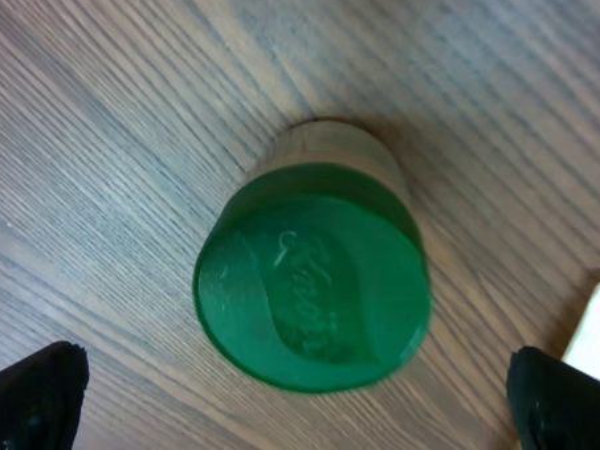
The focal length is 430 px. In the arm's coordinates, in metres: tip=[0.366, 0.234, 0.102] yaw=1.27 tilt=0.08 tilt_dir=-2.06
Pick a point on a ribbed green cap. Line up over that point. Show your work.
Ribbed green cap: pixel (313, 283)
Spot straight below the gripper: (311, 308)
Offset right in the image ≈ 0.000 m
Offset up in the image ≈ 0.007 m
Image right, in the arm's axes = (cos(yaw), sin(yaw)) = (cos(1.27), sin(1.27)) = (0.296, 0.955)
Image up, in the arm's axes = (-sin(yaw), cos(yaw)) = (-0.955, 0.296)
Move = offset right * image right + offset up * image up = 0.000 * (0.296, 0.955) + 0.007 * (-0.955, 0.296) = (-0.007, 0.002) m
Goal = tip + move = (0.366, 0.234) + (-0.007, 0.002) = (0.359, 0.236) m
Distance to move = sqrt((-0.007)^2 + 0.002^2) = 0.007 m
Already lined up (within 0.02 m)? 0.007 < 0.02, so yes
